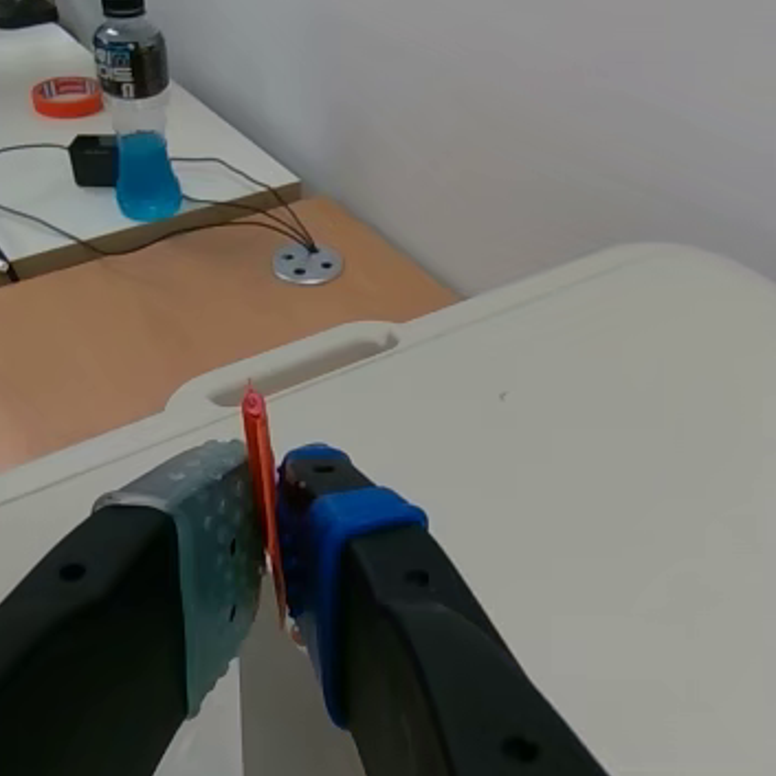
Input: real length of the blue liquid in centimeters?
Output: 9.2 centimeters
